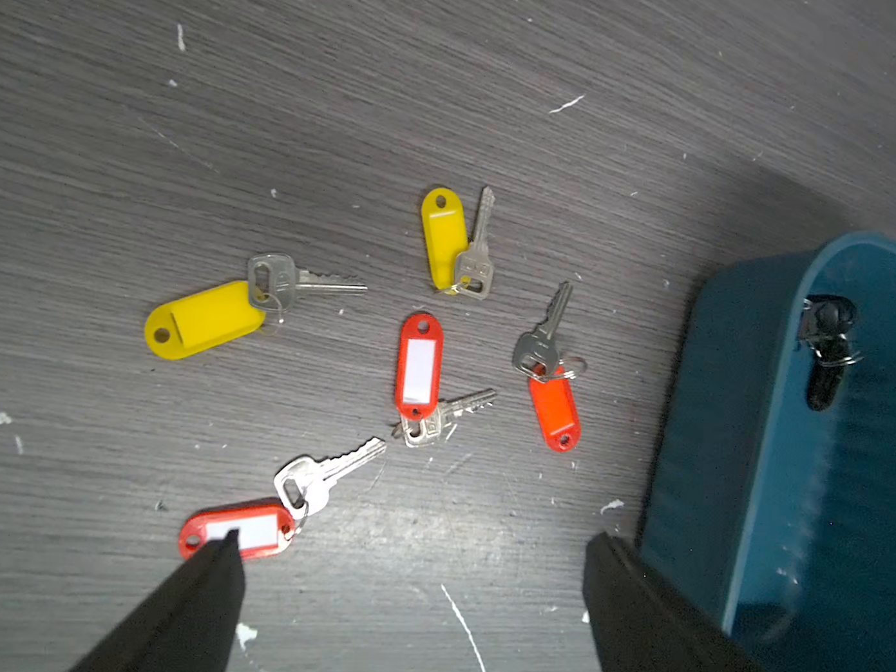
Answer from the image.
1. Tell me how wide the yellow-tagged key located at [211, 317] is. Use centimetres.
I'd put it at 2.2cm.
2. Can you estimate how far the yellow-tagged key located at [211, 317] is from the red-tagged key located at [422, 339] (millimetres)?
~96mm
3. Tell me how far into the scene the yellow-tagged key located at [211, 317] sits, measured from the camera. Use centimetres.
Roughly 18.4cm from the viewpoint.
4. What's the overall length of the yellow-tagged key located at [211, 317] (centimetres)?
Probably 4.4cm.
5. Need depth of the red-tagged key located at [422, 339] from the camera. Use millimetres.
It's 212mm away.
